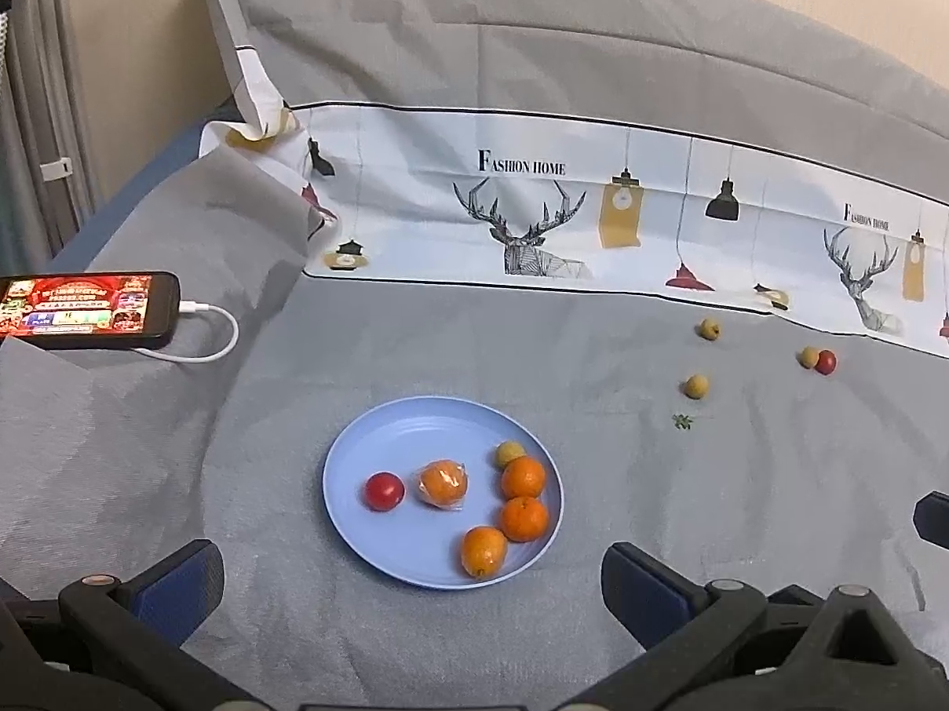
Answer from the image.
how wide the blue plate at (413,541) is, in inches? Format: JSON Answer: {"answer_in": 7.7}
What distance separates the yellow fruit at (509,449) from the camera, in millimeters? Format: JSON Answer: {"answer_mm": 508}
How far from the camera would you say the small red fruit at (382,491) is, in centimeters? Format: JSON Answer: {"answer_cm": 46.1}
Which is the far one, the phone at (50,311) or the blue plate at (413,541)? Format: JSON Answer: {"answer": "blue plate"}
